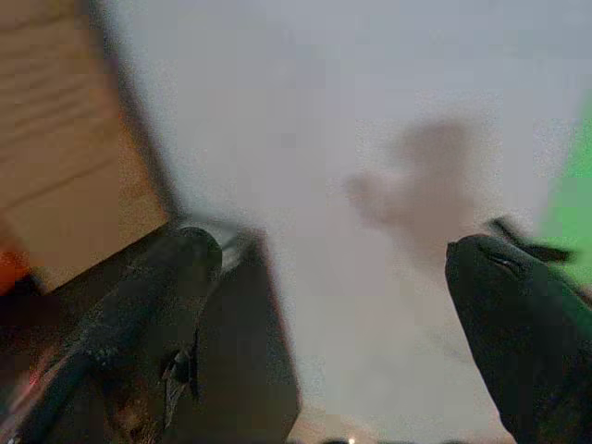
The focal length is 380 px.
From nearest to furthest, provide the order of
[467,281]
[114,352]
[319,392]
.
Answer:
[114,352] < [467,281] < [319,392]

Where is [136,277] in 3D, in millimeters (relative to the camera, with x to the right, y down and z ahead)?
(-31, 11, 71)

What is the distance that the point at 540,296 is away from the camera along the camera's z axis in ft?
0.22

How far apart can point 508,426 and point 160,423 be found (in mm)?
66

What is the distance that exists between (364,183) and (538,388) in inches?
15.67

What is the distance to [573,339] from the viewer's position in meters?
0.06

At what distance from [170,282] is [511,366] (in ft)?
0.22

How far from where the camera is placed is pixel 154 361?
66 mm

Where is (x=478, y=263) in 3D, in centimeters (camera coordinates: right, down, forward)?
(4.1, 0.9, 8.4)

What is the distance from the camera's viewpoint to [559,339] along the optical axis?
6.2 cm

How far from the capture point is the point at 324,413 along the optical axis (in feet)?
2.88

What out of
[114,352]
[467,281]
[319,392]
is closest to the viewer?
[114,352]

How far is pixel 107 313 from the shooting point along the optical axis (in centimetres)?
6.3

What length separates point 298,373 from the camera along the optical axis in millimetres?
824

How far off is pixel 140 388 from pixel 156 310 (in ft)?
0.04

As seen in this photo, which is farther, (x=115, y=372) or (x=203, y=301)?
(x=203, y=301)

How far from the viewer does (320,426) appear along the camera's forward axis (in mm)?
860

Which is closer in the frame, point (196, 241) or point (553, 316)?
point (553, 316)

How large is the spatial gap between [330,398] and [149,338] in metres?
0.91

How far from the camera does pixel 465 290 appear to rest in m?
0.09

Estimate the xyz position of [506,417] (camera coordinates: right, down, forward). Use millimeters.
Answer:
(41, 39, 73)
